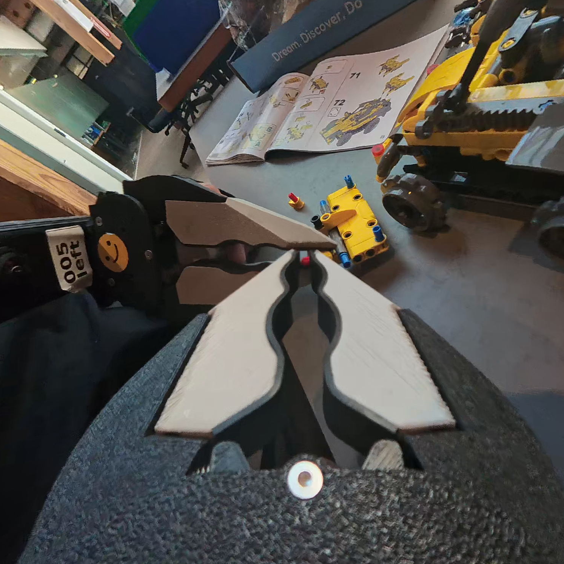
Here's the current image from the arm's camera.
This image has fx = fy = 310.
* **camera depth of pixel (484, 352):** 12.6 cm
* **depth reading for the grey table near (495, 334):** 12.6 cm
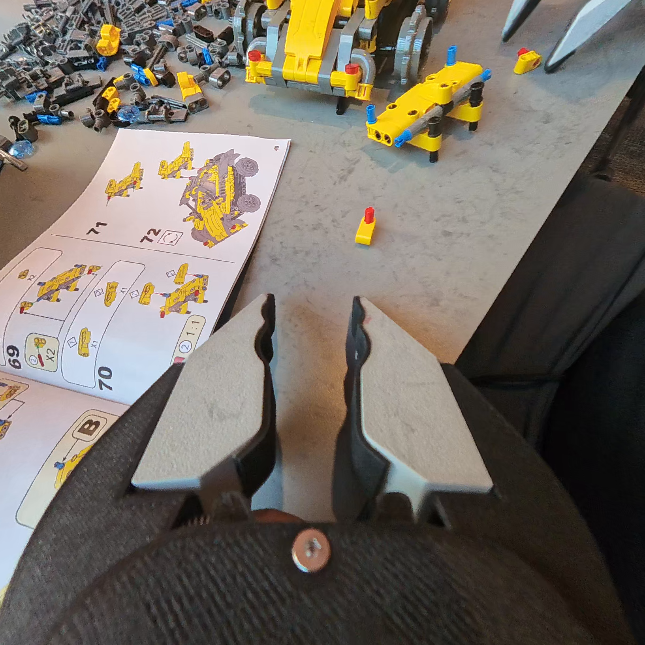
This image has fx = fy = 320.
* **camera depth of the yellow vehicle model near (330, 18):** 18.7 cm
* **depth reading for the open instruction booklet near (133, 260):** 17.1 cm
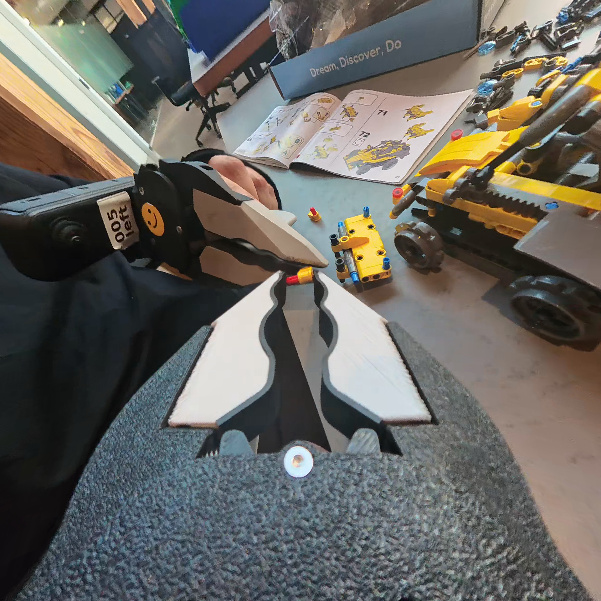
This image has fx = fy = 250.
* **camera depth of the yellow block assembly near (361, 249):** 20.2 cm
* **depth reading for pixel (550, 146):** 12.4 cm
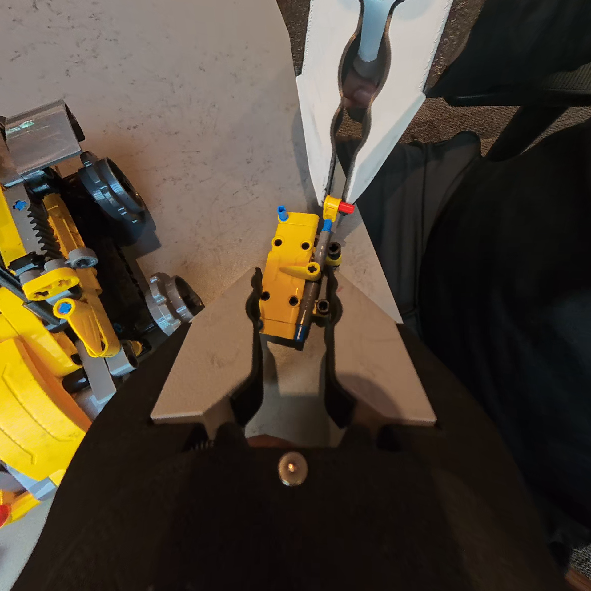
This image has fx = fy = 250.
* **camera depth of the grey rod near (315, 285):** 13.3 cm
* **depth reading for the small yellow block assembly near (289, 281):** 13.5 cm
